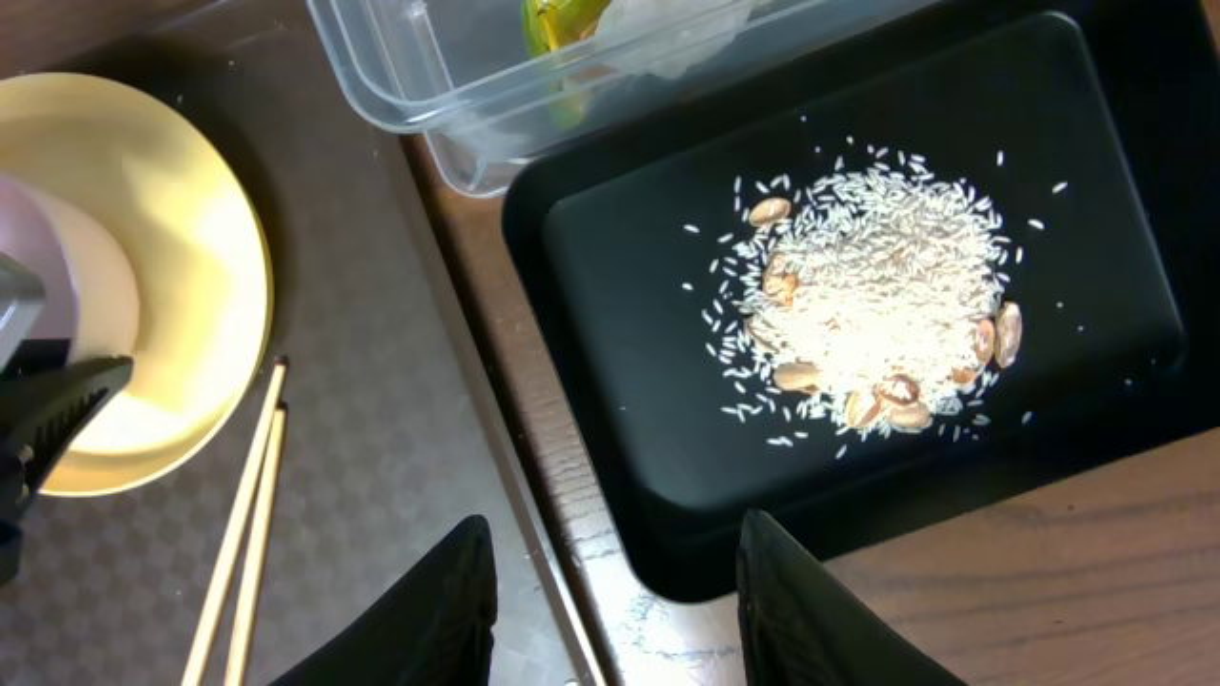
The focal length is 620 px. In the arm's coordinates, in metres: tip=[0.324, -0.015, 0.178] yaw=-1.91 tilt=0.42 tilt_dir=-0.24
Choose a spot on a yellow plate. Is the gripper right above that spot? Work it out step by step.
Yellow plate: pixel (100, 145)
Where the gripper would land: (624, 411)
Gap right in the image ~ -0.241 m
Gap up in the image ~ 0.122 m
Image right, in the arm's axes = (cos(yaw), sin(yaw)) = (cos(-1.91), sin(-1.91)) = (-0.333, -0.943)
Image up, in the arm's axes = (-sin(yaw), cos(yaw)) = (0.943, -0.333)
Move = gap right * image right + gap up * image up = -0.241 * (-0.333, -0.943) + 0.122 * (0.943, -0.333) = (0.195, 0.187) m
Target = tip + move = (0.324, -0.015) + (0.195, 0.187) = (0.519, 0.172) m
Length of the move = sqrt(0.195**2 + 0.187**2) = 0.270 m
Lined up (within 0.02 m)? 0.270 >= 0.02, so no
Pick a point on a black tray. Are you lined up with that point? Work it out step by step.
Black tray: pixel (1005, 92)
Where the gripper would land: (624, 411)
Gap right in the image ~ 0.165 m
Gap up in the image ~ 0.142 m
Image right, in the arm's axes = (cos(yaw), sin(yaw)) = (cos(-1.91), sin(-1.91)) = (-0.333, -0.943)
Image up, in the arm's axes = (-sin(yaw), cos(yaw)) = (0.943, -0.333)
Move = gap right * image right + gap up * image up = 0.165 * (-0.333, -0.943) + 0.142 * (0.943, -0.333) = (0.079, -0.203) m
Target = tip + move = (0.324, -0.015) + (0.079, -0.203) = (0.403, -0.218) m
Length of the move = sqrt(0.079**2 + (-0.203)**2) = 0.218 m
Lined up (within 0.02 m)? 0.218 >= 0.02, so no
